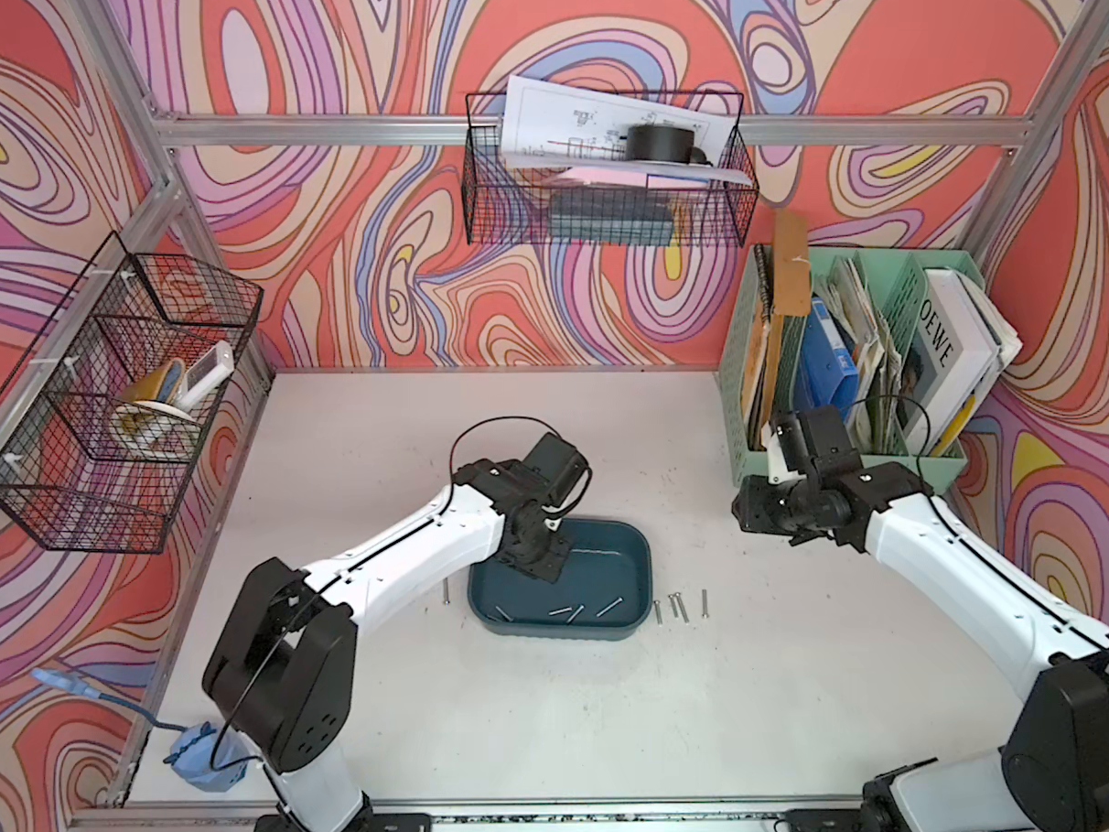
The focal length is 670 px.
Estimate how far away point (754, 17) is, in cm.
83.5
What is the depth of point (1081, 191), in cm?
84.6
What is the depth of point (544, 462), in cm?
69.7
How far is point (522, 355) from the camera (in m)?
1.251
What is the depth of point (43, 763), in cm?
73.2
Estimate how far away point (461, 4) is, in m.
0.822
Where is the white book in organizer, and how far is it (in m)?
(963, 348), 0.889 m
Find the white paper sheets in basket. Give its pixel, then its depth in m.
(563, 135), 0.882 m
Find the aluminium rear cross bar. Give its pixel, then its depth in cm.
(956, 126), 93.2 cm
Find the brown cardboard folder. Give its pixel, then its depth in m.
(791, 253), 0.891 m
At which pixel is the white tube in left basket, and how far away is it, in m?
(217, 362), 0.759 m
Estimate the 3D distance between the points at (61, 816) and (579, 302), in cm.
98.2
